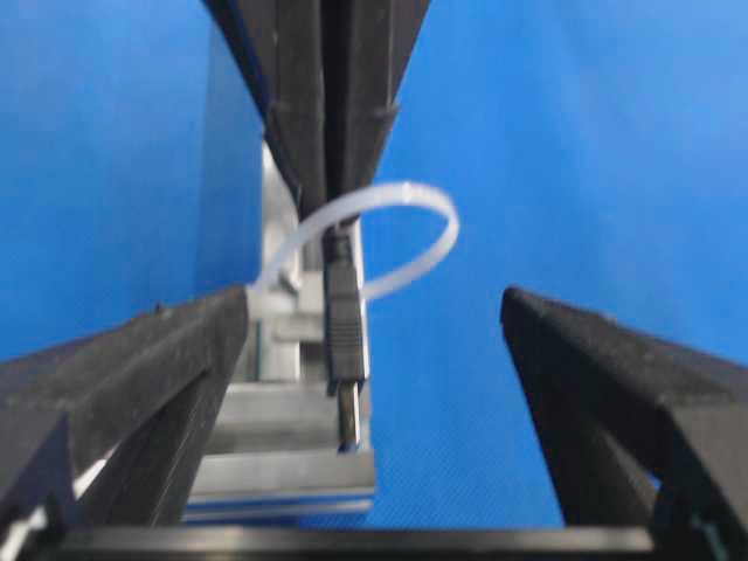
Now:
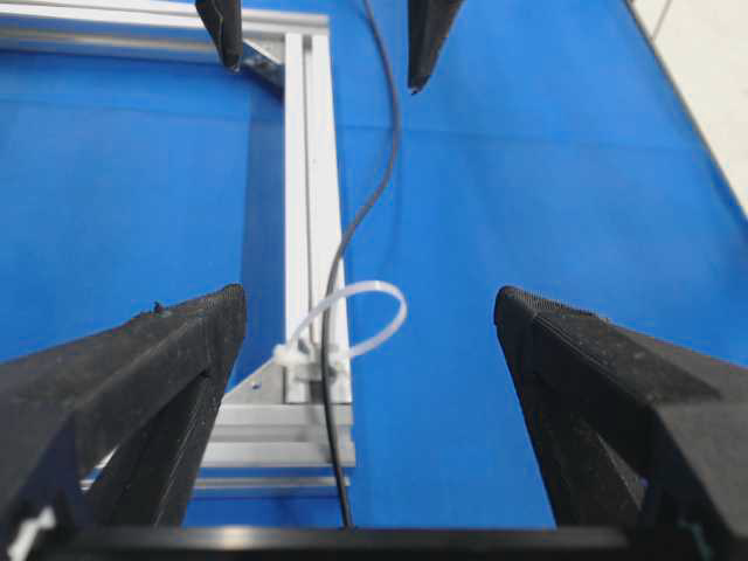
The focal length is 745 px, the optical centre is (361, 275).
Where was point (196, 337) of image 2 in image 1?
on the gripper
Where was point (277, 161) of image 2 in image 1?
out of view
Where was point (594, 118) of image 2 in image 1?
out of view
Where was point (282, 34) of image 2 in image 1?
out of view
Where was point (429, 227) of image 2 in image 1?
[489, 64]
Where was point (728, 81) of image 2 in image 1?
out of view
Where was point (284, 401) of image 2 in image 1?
[260, 377]
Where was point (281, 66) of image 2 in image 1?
out of view
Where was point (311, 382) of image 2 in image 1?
[304, 343]
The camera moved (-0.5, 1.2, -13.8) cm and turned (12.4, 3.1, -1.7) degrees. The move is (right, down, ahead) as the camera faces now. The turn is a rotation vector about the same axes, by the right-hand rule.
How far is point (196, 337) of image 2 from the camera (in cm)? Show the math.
In image 1: it moves with the camera, so can't triangulate
Depth by eye ≈ 12.2 cm
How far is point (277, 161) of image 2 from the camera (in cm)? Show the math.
In image 1: out of view, so can't triangulate
Depth by eye ≈ 46.7 cm
